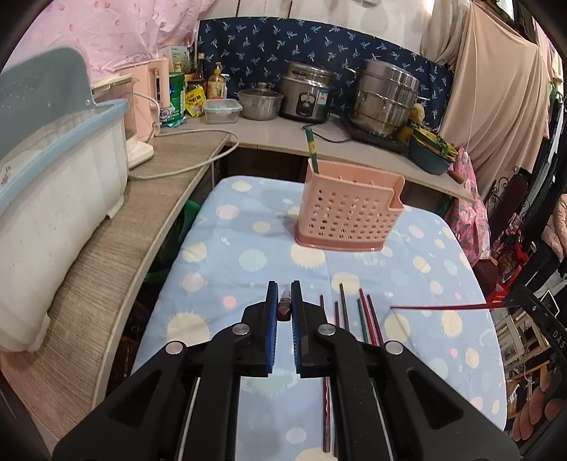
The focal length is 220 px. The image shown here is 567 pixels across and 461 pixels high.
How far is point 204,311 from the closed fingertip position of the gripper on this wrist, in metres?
0.20

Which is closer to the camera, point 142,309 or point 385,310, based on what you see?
point 385,310

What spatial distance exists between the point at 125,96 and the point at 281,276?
544 mm

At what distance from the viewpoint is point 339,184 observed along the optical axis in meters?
0.31

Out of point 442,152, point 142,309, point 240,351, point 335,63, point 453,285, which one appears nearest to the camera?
point 240,351

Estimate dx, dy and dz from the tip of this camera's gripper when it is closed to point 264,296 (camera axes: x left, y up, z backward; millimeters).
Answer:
(29, -64, -182)

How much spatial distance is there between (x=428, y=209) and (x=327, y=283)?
2.845 ft

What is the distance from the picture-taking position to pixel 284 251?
380 mm

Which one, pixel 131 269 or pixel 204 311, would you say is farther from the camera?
pixel 204 311

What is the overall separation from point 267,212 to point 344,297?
0.23 meters

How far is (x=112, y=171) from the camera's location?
0.23m

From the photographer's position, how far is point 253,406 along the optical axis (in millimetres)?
195

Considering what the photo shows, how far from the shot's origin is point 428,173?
29.82 inches

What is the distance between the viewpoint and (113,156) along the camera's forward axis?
0.23 metres

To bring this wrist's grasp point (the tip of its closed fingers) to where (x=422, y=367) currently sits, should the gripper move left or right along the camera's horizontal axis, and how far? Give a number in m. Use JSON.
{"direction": "right", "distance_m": 0.043}

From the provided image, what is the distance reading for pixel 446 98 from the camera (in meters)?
0.81

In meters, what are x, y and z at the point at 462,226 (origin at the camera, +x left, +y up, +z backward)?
(-0.880, 0.016, -0.809)

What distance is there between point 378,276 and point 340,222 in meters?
0.12

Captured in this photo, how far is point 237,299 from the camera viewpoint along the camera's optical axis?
301 millimetres

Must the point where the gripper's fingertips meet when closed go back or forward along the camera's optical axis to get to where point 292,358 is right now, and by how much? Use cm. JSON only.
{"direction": "forward", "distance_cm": 11.8}

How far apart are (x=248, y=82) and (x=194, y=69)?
0.32 meters

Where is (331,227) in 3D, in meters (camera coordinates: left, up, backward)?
(-0.080, 0.004, -0.368)

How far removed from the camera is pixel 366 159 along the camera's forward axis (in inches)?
26.82

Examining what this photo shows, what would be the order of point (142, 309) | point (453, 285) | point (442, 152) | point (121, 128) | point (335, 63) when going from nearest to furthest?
point (121, 128), point (453, 285), point (142, 309), point (442, 152), point (335, 63)

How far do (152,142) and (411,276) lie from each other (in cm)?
72.9

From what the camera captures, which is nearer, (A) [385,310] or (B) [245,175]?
(A) [385,310]

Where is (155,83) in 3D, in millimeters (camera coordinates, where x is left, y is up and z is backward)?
(353, 402, -416)
